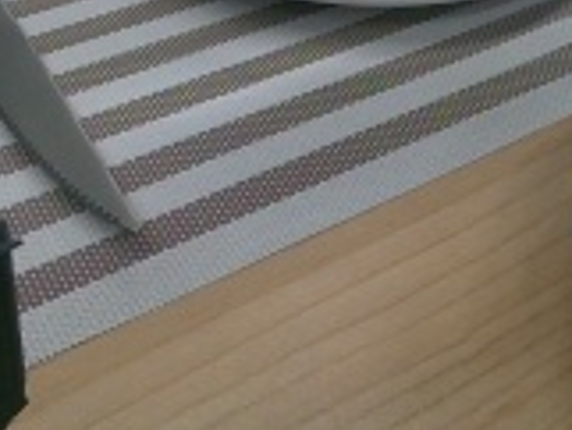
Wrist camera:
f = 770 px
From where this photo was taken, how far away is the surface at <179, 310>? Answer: Approximately 18.4 cm
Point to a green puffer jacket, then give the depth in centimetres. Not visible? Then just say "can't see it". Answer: can't see it
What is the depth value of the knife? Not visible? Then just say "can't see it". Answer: Approximately 23.4 cm
